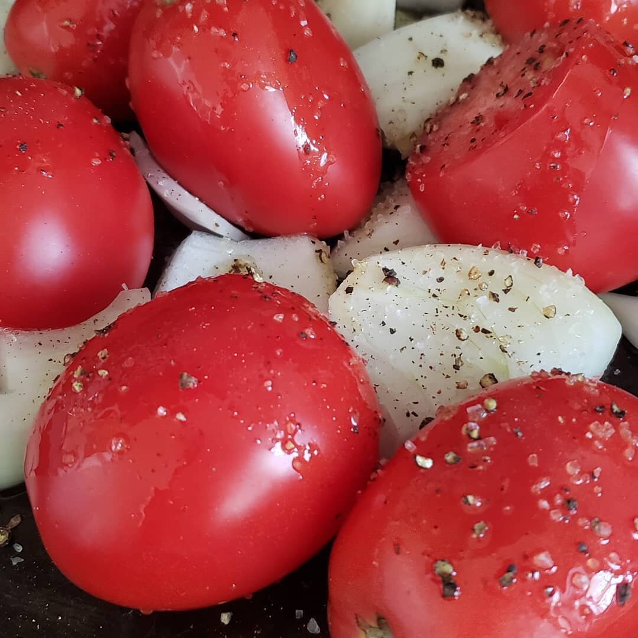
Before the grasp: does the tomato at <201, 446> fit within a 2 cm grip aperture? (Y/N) N
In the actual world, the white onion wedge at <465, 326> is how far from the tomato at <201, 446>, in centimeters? 5.9 cm
